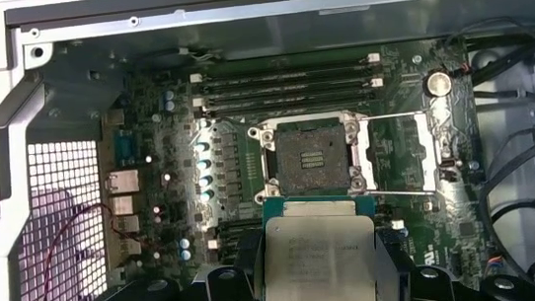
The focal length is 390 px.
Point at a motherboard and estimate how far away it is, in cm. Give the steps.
Location: (214, 137)
Edges: (105, 182), (480, 162)
Size in the image = sqrt((480 - 105)^2 + (182 - 162)^2) = 376 px
True size: about 30.3 cm
Distance from the camera = focal length * true size / size in the image = 390 * 30.3 / 376 = 31.4 cm
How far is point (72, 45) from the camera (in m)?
0.220
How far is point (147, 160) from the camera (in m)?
0.321
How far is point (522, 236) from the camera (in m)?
0.334
